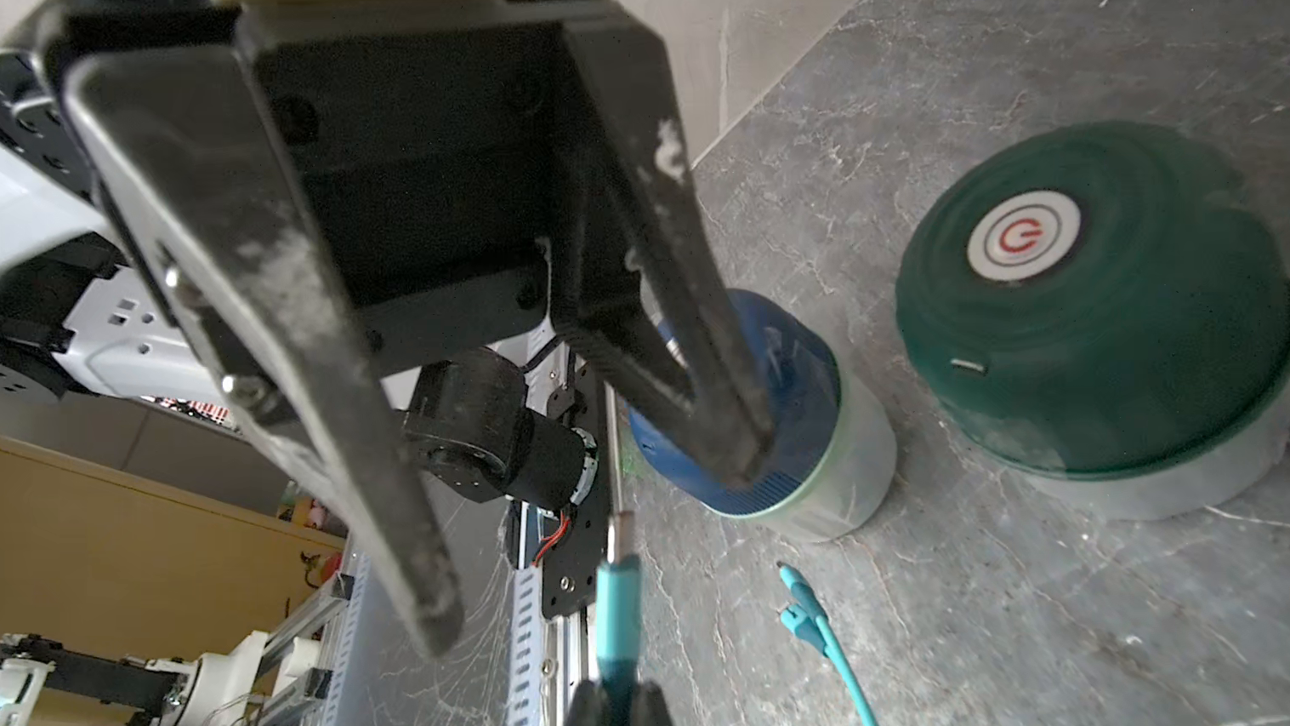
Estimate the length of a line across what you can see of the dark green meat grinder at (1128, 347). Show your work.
Physical span ~ 12.6 cm
Edge pixels: (995, 154), (1232, 497)
Span in the image = sqrt((1232 - 995)**2 + (497 - 154)**2) = 417 px
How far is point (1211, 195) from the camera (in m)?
0.133
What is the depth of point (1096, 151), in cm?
14.9
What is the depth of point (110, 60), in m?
0.077
